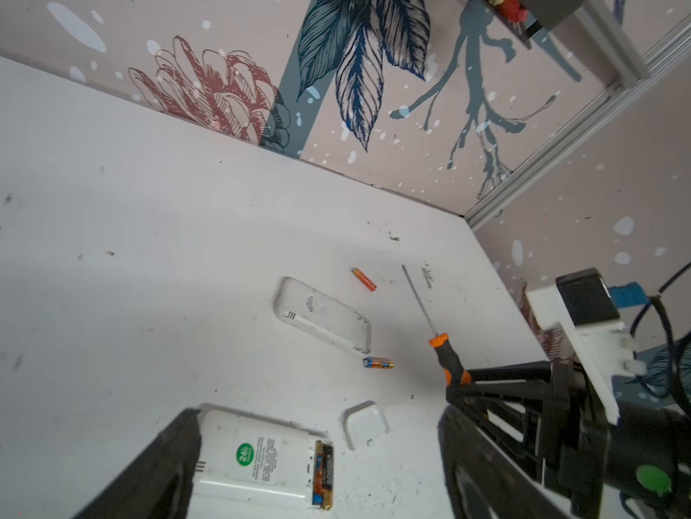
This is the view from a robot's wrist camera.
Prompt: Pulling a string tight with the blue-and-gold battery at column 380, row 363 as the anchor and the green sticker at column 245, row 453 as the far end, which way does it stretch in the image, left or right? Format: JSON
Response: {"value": "left"}

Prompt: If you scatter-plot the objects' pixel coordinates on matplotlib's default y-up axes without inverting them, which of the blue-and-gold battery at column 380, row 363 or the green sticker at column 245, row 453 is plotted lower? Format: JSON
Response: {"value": "the blue-and-gold battery"}

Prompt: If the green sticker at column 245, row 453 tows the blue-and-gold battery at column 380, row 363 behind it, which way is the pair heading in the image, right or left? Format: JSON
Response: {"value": "left"}

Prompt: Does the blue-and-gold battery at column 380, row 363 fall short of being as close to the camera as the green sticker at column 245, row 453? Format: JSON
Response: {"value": "yes"}

